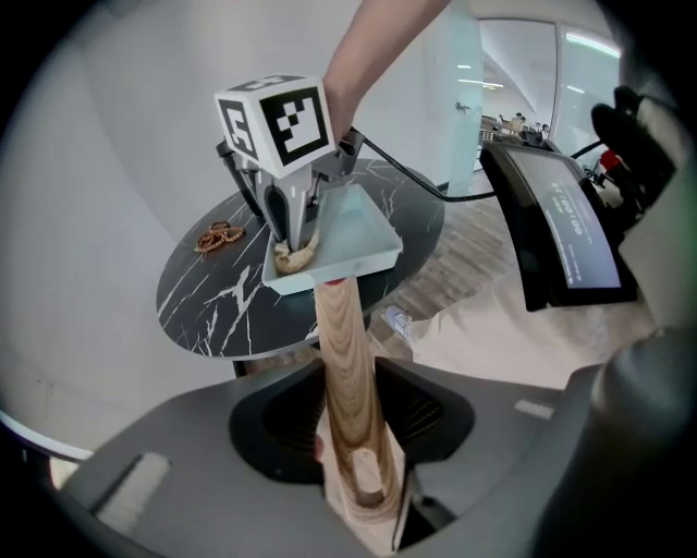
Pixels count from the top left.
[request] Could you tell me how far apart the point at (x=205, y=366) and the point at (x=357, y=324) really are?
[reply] around 37.8 inches
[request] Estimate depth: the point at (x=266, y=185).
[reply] around 6.8 inches
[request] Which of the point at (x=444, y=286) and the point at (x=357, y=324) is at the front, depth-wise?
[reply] the point at (x=357, y=324)
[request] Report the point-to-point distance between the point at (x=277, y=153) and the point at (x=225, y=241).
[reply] around 12.7 inches
